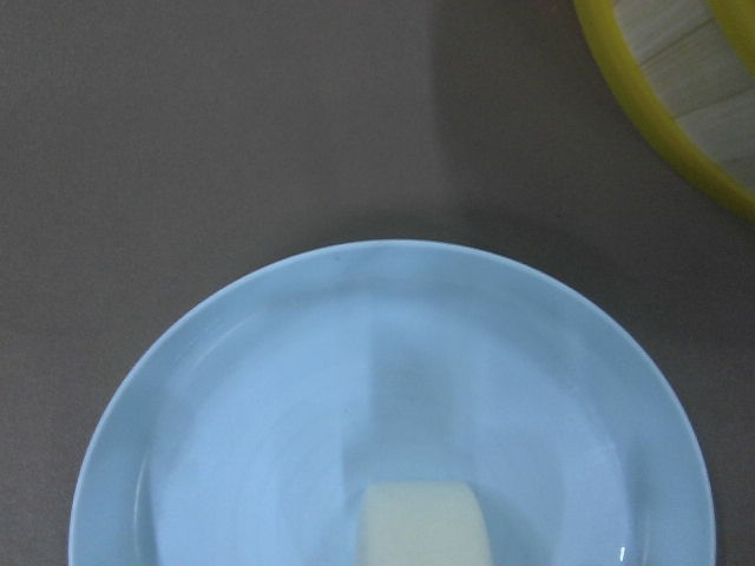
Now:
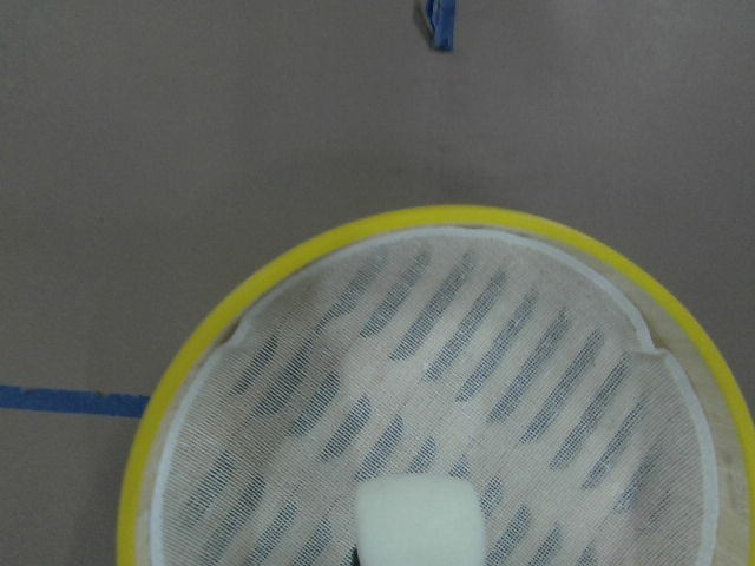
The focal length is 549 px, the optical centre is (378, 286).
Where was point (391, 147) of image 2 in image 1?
out of view
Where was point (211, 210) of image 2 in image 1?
out of view
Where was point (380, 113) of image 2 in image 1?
out of view
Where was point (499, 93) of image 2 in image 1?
out of view
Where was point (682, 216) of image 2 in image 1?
out of view
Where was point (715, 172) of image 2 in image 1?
out of view
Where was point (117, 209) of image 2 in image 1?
out of view
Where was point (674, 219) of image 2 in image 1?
out of view
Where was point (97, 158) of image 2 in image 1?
out of view
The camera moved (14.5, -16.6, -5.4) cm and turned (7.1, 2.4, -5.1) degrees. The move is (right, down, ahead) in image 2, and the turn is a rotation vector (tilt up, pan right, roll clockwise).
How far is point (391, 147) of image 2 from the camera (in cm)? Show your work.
Match in image 1: out of view, so can't triangulate
Estimated depth ≈ 25.0 cm
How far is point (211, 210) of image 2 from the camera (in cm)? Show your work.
Match in image 1: out of view, so can't triangulate
Estimated depth ≈ 24.5 cm
